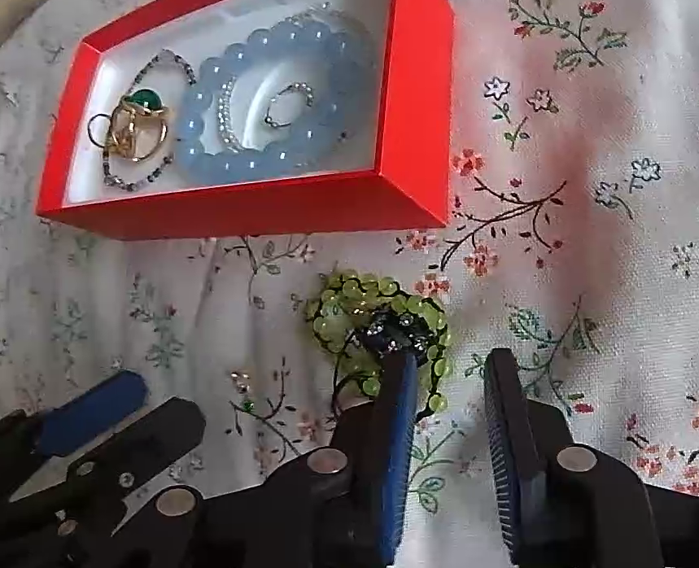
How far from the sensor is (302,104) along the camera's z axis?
0.16 metres

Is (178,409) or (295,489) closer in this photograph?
(295,489)

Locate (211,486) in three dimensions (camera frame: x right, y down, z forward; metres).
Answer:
(-0.063, 0.088, 0.203)

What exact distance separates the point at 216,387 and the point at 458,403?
104 millimetres

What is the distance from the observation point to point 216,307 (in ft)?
0.69

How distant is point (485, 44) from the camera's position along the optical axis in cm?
16.9

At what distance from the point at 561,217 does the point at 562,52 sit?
0.203 ft

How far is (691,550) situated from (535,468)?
0.03m

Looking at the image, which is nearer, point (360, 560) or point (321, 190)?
point (360, 560)

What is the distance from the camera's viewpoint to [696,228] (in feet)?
0.39

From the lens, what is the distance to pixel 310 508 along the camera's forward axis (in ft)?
0.24

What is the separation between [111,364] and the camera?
23.8cm

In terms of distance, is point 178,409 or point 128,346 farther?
point 128,346

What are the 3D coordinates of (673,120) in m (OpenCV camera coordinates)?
(0.100, -0.051, 0.127)

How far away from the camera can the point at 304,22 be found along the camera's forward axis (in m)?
0.16

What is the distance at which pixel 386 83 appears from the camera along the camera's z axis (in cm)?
12.1

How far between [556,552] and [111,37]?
0.26 meters
